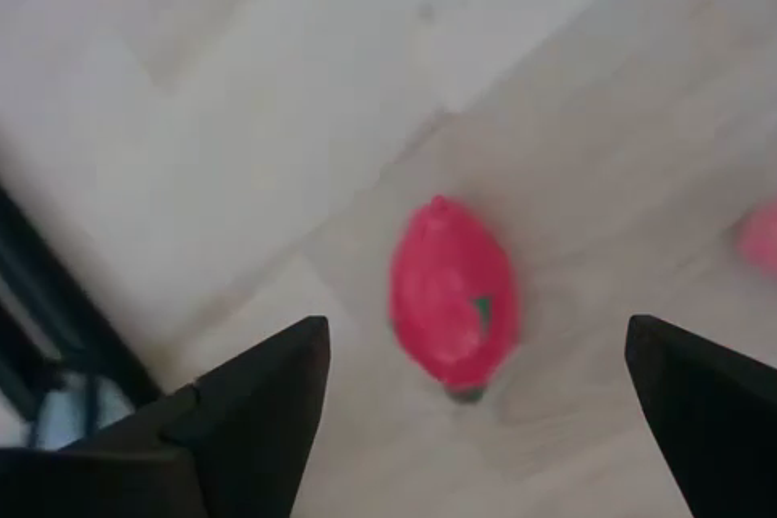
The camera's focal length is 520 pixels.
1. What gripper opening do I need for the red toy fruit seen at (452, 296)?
Approx. 5.8cm.
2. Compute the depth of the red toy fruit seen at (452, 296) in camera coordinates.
Approx. 18.2cm.
